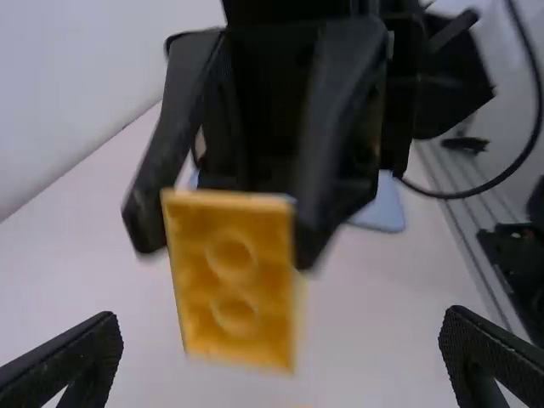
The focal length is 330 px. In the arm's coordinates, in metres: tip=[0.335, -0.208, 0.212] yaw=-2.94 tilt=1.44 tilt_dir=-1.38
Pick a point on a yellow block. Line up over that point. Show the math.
Yellow block: at (201, 285)
Going straight down, the gripper lands at: (281, 327)
Gap right in the picture ~ -0.021 m
Gap up in the picture ~ -0.005 m (measured parallel to the ground, though from here the point appears above the landing spot)
Picture right, in the arm's axes = (cos(yaw), sin(yaw)) = (cos(-2.94), sin(-2.94)) = (-0.980, -0.200)
Picture up, in the arm's axes = (-sin(yaw), cos(yaw)) = (0.200, -0.980)
Move = gap right * picture right + gap up * picture up = -0.021 * (-0.980, -0.200) + (-0.005) * (0.200, -0.980) = (0.020, 0.009) m
Goal = tip + move = (0.335, -0.208) + (0.020, 0.009) = (0.355, -0.199) m
Distance to move = sqrt(0.020**2 + 0.009**2) = 0.022 m
Lined up already (within 0.02 m)? 0.022 >= 0.02, so no
